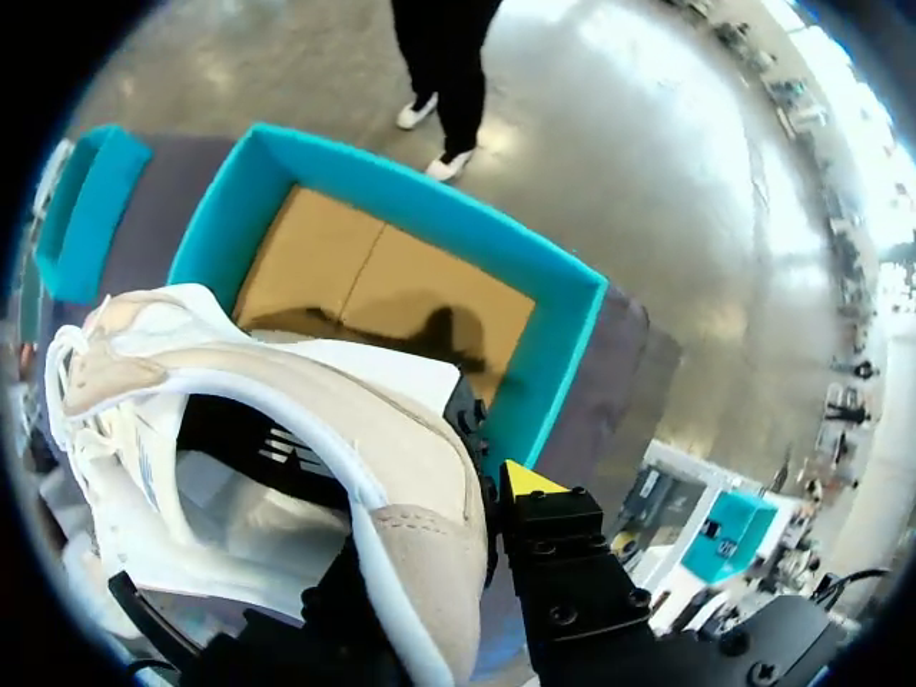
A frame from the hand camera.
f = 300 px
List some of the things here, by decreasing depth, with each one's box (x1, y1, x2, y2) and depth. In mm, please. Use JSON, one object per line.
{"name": "brown cardboard sheet", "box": [233, 189, 534, 402], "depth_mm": 313}
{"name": "small teal bin", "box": [169, 125, 608, 475], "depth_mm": 262}

